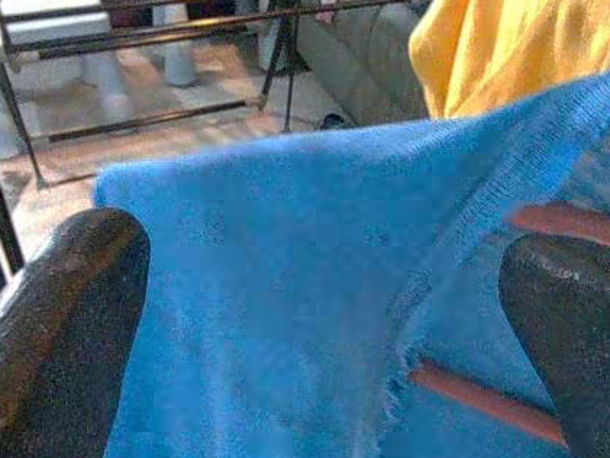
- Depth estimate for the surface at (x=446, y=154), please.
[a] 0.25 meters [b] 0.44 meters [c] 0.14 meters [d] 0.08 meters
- [c] 0.14 meters
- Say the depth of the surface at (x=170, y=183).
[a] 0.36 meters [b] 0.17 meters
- [b] 0.17 meters
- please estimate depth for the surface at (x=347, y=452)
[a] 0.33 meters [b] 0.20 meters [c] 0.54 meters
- [b] 0.20 meters
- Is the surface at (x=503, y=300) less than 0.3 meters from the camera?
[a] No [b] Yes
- [b] Yes
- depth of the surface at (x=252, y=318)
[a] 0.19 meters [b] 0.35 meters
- [a] 0.19 meters
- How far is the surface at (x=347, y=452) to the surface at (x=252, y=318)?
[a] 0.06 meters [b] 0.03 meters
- [a] 0.06 meters
